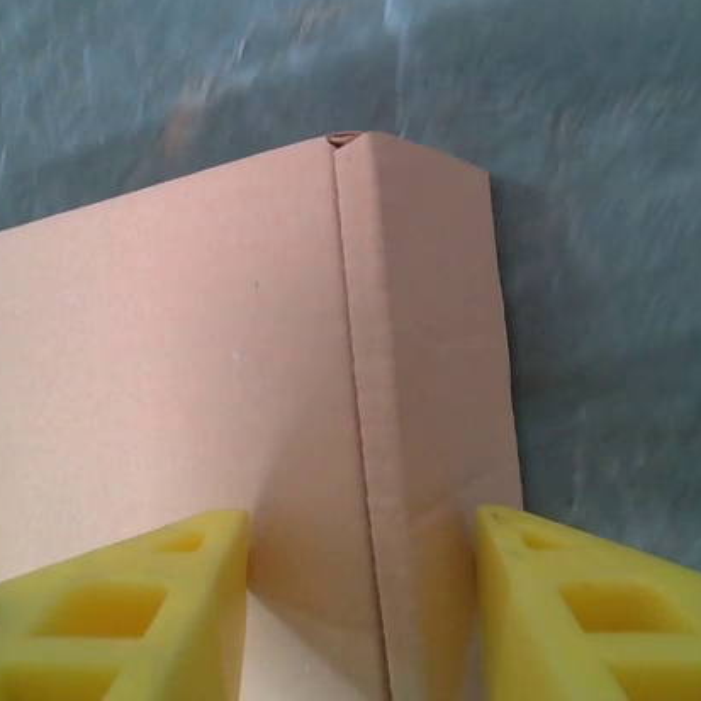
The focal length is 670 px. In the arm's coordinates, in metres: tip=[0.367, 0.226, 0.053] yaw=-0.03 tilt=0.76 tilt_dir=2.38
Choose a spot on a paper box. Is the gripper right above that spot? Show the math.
Paper box: at (265, 335)
Spot straight below the gripper: (364, 537)
Error right in the picture ≈ -0.012 m
Error up in the picture ≈ 0.029 m
Picture right, in the arm's axes = (cos(yaw), sin(yaw)) = (cos(-0.03), sin(-0.03)) = (1.000, -0.030)
Picture up, in the arm's axes = (-sin(yaw), cos(yaw)) = (0.030, 1.000)
Move = error right · picture right + error up · picture up = -0.012 · (1.000, -0.030) + 0.029 · (0.030, 1.000) = (-0.011, 0.029) m
New position = tip + move = (0.367, 0.226) + (-0.011, 0.029) = (0.356, 0.255) m
Distance to move = √((-0.011)² + 0.029²) = 0.031 m
Lined up (within 0.02 m)? 0.031 ≥ 0.02, so no
